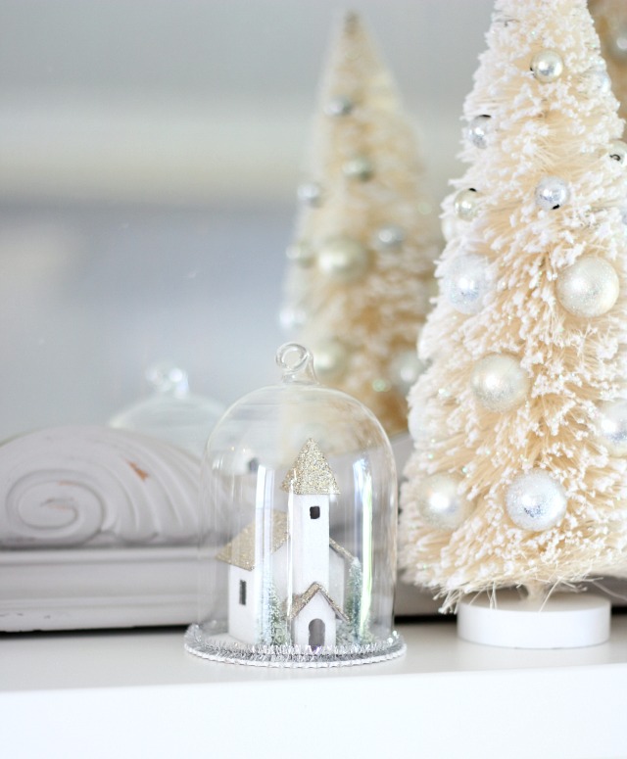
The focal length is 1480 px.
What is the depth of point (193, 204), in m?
0.796
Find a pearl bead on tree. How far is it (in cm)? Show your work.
Pixel: (588, 287)
Endpoints: (562, 306), (613, 268)
Size in the image = sqrt((613 - 562)^2 + (306 - 268)^2) = 64 px
Actual size ≈ 2.5 cm
Depth = focal length * actual size / size in the image = 1480 * 2.5 / 64 = 57.8 cm
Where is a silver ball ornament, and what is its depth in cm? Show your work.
Pixel: (536, 500)
Endpoints: (507, 489), (564, 513)
Size in the image = sqrt((564 - 507)^2 + (513 - 489)^2) = 62 px
Actual size ≈ 2.4 cm
Depth = focal length * actual size / size in the image = 1480 * 2.4 / 62 = 57.3 cm
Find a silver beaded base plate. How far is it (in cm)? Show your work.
Pixel: (288, 652)
Endpoints: (186, 648), (402, 654)
Size in the image = sqrt((402 - 186)^2 + (654 - 648)^2) = 216 px
Actual size ≈ 8.5 cm
Depth = focal length * actual size / size in the image = 1480 * 8.5 / 216 = 58.2 cm
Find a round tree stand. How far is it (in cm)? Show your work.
Pixel: (534, 620)
Endpoints: (458, 620), (608, 622)
Size in the image = sqrt((608 - 458)^2 + (622 - 620)^2) = 150 px
Actual size ≈ 6.3 cm
Depth = focal length * actual size / size in the image = 1480 * 6.3 / 150 = 62.2 cm
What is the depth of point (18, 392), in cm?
76.0
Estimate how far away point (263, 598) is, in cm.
58.9
